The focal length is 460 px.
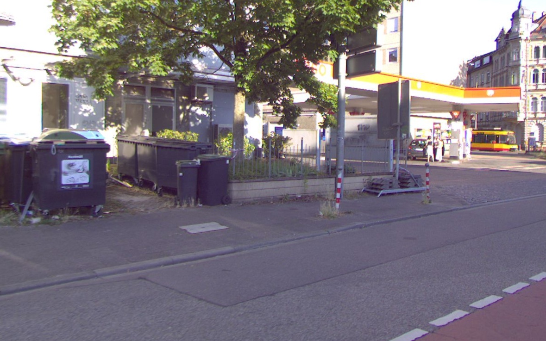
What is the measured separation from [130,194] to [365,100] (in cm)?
2141

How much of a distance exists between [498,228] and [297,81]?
624 centimetres

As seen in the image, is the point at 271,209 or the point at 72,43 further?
the point at 72,43

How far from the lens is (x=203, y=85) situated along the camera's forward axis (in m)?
16.7

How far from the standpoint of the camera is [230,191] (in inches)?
404

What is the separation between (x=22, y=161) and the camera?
26.6ft

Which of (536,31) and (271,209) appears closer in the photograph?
(271,209)

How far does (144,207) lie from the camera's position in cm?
936

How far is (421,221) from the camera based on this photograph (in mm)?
9092

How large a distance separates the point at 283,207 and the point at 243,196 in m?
1.02

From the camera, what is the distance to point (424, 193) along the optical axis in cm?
1304

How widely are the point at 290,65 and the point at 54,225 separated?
8.92 meters

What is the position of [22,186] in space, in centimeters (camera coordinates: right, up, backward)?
(-446, -26, -815)

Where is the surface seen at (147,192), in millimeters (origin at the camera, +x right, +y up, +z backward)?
(-3076, -522, -11240)

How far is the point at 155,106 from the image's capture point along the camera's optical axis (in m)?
15.9

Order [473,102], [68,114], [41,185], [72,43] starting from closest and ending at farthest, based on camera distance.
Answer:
[41,185]
[72,43]
[68,114]
[473,102]

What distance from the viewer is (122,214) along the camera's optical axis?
8.50m

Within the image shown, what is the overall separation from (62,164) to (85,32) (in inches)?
103

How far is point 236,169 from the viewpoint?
10.9m

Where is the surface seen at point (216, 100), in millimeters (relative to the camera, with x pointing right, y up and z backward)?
(-2195, 2614, -17615)

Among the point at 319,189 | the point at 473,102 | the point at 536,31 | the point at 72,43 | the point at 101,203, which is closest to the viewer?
the point at 101,203

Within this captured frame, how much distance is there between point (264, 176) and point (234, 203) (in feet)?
3.66

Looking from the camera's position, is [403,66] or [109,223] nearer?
[109,223]
